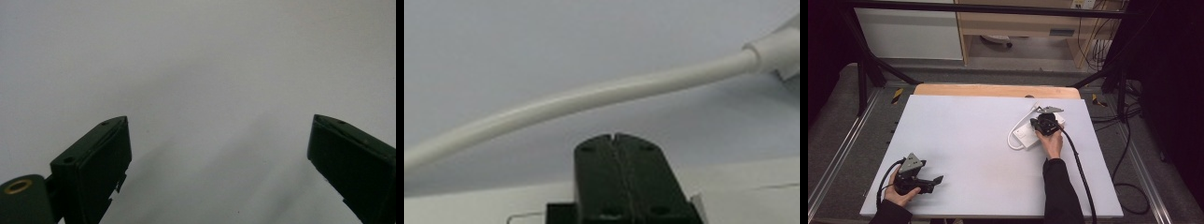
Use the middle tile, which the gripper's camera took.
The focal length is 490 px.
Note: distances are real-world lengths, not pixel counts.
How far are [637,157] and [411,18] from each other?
0.14m

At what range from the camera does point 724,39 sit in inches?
7.60

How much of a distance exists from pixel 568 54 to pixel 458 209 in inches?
3.41

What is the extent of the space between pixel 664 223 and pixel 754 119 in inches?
4.05

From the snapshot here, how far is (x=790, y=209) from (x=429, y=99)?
122mm

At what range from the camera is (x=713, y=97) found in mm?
174

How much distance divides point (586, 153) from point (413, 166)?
66 millimetres

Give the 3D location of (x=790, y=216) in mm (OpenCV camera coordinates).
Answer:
(44, 25, 115)

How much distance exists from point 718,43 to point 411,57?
0.386ft

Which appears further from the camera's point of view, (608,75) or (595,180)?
(608,75)

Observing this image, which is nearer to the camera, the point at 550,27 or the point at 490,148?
the point at 490,148

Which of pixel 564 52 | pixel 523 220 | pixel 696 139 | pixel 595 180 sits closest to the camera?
pixel 595 180

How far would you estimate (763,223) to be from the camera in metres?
0.11

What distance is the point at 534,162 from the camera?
0.511ft

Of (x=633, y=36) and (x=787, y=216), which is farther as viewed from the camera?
(x=633, y=36)

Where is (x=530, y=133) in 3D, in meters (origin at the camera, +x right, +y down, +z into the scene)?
(-0.024, 0.007, 0.163)

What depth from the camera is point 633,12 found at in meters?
0.20

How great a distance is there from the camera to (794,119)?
0.552 ft

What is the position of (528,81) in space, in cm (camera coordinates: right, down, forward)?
(-2.7, -1.1, 17.8)

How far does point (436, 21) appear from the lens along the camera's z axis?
0.20 meters

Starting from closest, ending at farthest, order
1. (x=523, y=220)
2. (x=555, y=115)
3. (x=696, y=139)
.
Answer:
(x=523, y=220), (x=555, y=115), (x=696, y=139)

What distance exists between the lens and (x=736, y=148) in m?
0.16

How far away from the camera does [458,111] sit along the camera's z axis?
16.8 cm
